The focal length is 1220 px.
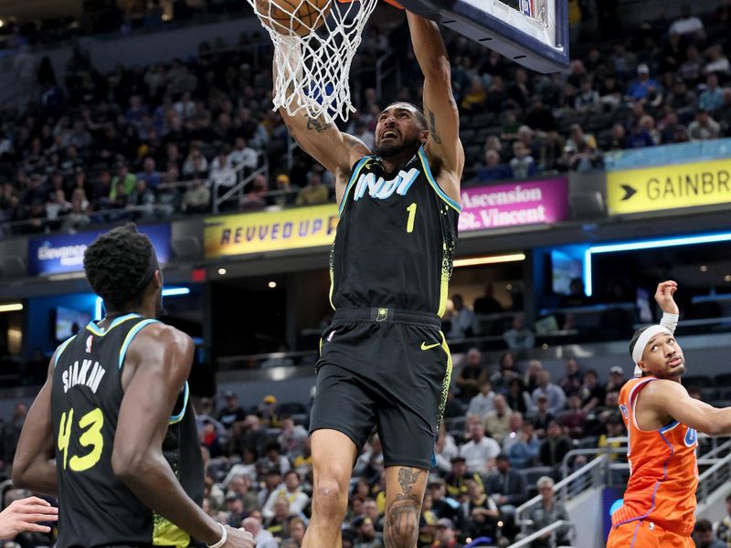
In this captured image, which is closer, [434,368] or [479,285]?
[434,368]

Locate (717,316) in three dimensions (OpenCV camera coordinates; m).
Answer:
(5.86, 0.71, 20.30)

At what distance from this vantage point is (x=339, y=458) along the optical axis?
5.20 m

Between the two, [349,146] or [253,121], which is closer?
[349,146]

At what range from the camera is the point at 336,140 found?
610cm

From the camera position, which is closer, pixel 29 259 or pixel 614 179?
pixel 614 179

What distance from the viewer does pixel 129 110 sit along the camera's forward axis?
27828 mm

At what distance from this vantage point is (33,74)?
3095 cm

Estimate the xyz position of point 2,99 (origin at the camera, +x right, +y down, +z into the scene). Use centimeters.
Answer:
(-925, -446, 3106)

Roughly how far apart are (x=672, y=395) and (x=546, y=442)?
9.22 m

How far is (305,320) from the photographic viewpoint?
2689cm

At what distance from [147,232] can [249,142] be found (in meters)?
2.93

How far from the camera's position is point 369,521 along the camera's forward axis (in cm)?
1375

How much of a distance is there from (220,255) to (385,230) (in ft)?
57.3

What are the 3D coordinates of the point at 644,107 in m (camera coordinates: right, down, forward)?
(4.72, -2.82, 20.62)

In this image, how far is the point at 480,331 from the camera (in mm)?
22156

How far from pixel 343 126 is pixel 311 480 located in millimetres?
9510

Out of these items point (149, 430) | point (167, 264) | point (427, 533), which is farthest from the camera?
point (167, 264)

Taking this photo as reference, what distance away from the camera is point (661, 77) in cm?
2153

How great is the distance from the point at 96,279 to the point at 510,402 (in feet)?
45.9

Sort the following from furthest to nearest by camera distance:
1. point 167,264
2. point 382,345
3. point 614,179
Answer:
point 167,264 > point 614,179 > point 382,345

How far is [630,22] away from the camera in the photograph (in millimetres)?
26047

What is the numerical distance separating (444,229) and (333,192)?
15.8 metres
